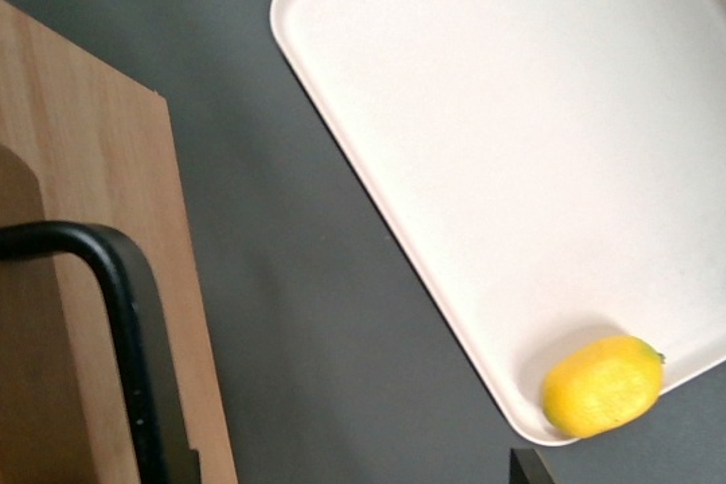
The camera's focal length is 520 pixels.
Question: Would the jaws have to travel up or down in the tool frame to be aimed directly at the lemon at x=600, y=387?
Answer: down

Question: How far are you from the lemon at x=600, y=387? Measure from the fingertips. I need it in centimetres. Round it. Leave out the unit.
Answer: 22

